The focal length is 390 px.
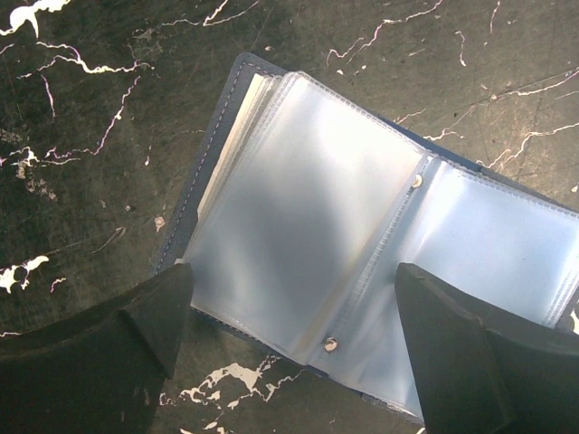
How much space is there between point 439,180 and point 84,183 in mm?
142

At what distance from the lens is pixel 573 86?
145 millimetres

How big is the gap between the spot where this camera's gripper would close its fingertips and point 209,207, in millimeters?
35

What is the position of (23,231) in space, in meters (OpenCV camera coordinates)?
(-0.113, 0.006, 0.168)

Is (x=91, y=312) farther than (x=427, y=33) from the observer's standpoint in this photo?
No

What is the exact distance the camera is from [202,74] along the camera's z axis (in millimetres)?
155

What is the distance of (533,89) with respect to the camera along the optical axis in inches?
5.75

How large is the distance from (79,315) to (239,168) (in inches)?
2.87

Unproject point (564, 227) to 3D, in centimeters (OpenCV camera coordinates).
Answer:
(10.3, 0.4, 14.3)

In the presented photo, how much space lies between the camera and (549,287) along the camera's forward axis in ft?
0.480

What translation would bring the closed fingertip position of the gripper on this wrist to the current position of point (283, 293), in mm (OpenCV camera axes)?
(2, 11, 3)

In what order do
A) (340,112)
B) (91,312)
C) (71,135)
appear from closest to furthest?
(91,312) → (340,112) → (71,135)

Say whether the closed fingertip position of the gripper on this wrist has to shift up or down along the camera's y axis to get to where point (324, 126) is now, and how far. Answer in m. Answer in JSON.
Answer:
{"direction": "up", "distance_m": 0.052}

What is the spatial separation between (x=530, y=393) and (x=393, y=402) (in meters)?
0.106

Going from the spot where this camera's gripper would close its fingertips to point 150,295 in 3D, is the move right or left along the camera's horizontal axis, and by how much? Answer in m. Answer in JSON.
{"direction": "left", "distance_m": 0.035}

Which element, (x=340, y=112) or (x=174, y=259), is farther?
(x=174, y=259)

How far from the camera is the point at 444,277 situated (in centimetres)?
14.8

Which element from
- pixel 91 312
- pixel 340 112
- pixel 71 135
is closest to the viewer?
pixel 91 312

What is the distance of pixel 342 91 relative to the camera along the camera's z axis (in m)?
0.152

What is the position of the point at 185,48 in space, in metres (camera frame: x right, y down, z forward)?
(-0.041, -0.066, 0.155)

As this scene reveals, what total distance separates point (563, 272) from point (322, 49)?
125mm

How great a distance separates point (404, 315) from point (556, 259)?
6.4 centimetres

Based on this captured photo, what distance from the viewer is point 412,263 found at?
148mm

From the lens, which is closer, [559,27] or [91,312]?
[91,312]

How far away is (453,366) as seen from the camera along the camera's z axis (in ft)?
0.311

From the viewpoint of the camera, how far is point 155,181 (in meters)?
0.161

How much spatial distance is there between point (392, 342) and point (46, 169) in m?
0.158
